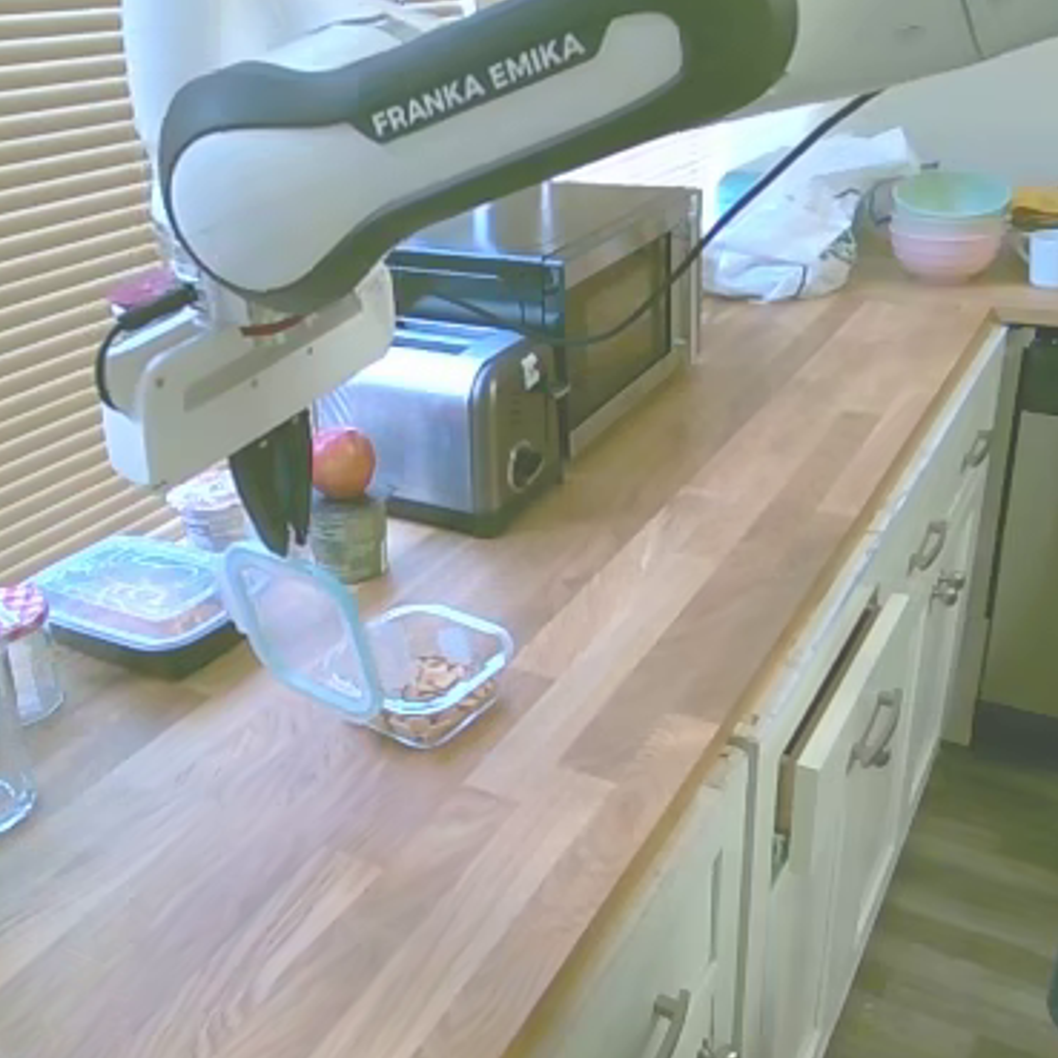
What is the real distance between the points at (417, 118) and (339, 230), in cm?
5.3
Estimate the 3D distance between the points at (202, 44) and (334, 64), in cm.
8.9
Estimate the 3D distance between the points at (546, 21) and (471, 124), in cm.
4.3
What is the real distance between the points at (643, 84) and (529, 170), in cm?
4.9
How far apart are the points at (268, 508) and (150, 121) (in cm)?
23.7
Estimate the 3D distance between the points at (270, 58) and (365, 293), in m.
0.228
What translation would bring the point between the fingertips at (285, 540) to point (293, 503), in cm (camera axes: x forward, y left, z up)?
-2.4, -1.0, 2.3
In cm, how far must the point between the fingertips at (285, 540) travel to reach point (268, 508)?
4.0
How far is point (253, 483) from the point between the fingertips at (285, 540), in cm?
5.8
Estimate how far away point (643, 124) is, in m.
0.382
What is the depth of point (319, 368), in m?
0.656
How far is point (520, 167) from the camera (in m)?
0.398
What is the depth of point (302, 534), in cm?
71.1
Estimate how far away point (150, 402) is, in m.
0.560
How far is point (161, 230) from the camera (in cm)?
56.2
